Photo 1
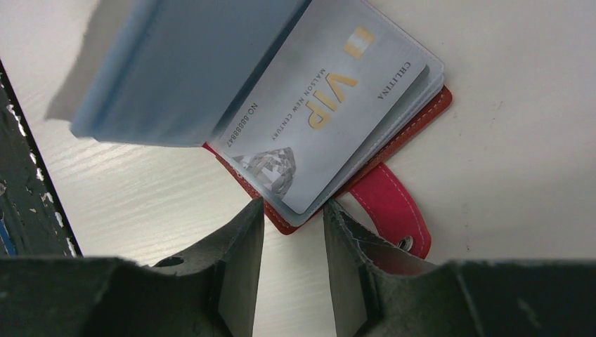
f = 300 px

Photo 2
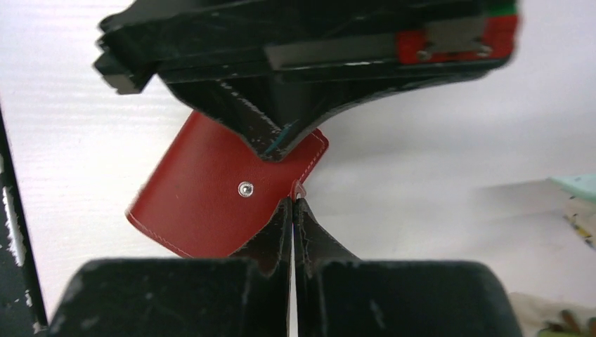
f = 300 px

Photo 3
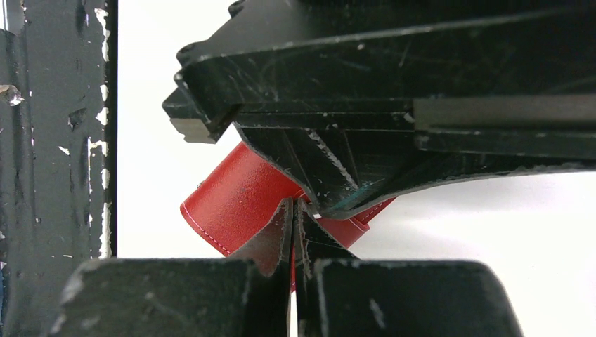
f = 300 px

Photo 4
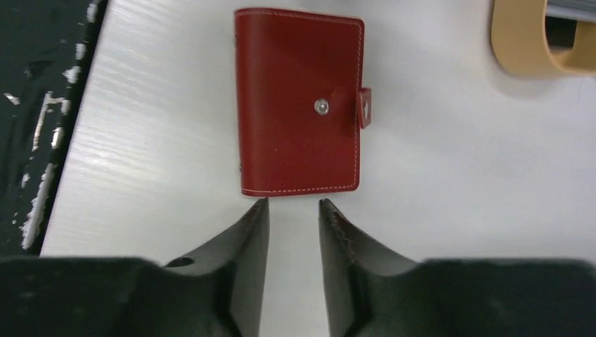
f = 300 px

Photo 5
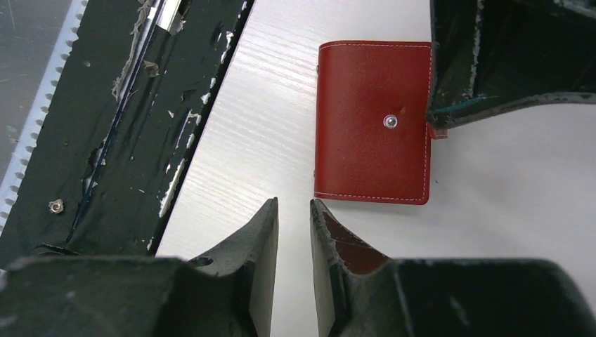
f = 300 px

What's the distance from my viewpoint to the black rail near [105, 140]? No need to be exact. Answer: The camera is 0.23 metres from the black rail near [105, 140].
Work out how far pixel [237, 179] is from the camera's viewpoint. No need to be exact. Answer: Maybe 0.23 metres.
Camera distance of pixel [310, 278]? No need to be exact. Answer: Approximately 0.22 metres.
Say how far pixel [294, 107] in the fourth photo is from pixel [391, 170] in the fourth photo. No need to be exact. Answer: It comes to 0.10 metres.
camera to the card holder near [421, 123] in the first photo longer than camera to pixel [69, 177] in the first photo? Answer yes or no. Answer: no
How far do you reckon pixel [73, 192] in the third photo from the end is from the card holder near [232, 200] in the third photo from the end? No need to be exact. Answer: About 0.09 metres, straight-line.
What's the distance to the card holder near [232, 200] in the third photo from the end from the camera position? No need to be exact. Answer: Its depth is about 0.15 metres.
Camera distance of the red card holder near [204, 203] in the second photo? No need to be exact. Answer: Approximately 0.17 metres.
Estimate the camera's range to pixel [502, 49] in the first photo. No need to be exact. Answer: Maybe 0.12 metres.
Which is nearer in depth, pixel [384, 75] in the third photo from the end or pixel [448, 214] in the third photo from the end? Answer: Pixel [384, 75] in the third photo from the end sits closer.
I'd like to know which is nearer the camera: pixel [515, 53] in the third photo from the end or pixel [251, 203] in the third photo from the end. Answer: Looks like pixel [515, 53] in the third photo from the end.
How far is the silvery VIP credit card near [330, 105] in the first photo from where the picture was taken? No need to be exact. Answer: I'd say 0.13 metres.
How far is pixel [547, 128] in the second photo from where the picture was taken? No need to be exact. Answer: It's about 0.24 metres away.
